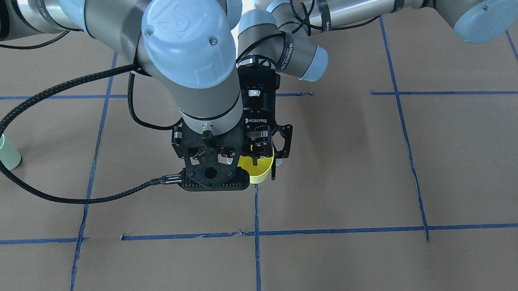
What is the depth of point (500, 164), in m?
0.94
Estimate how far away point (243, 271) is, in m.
0.80
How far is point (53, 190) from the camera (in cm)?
85.5
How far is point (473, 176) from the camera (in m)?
0.92
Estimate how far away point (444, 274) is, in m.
0.81
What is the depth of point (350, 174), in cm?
90.9
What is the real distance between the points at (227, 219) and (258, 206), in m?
0.08
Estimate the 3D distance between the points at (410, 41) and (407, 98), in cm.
22.3
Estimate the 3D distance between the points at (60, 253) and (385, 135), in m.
0.84
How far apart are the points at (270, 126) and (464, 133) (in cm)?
59.9
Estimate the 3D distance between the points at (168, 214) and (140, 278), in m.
0.15
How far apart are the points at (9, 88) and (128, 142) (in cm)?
38.0
